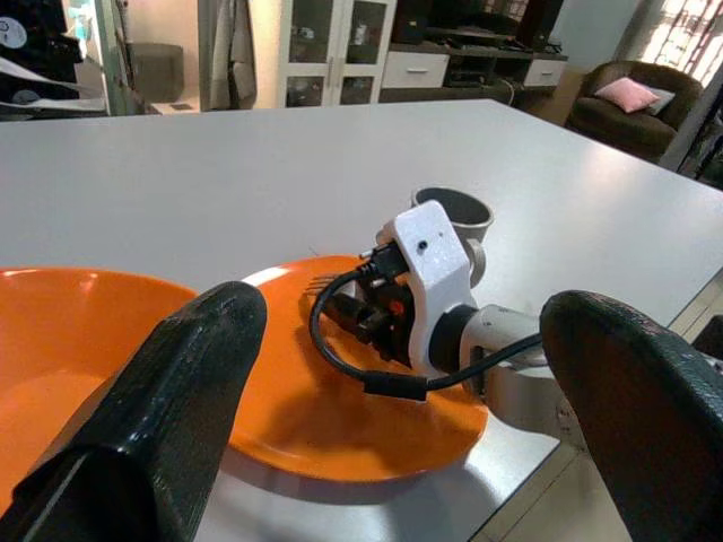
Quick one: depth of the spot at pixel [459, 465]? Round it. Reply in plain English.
11 inches or so.
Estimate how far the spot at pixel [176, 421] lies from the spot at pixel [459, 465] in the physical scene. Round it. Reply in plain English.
10 inches or so.
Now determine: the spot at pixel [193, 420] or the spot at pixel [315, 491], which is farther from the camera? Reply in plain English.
The spot at pixel [315, 491] sits farther back.
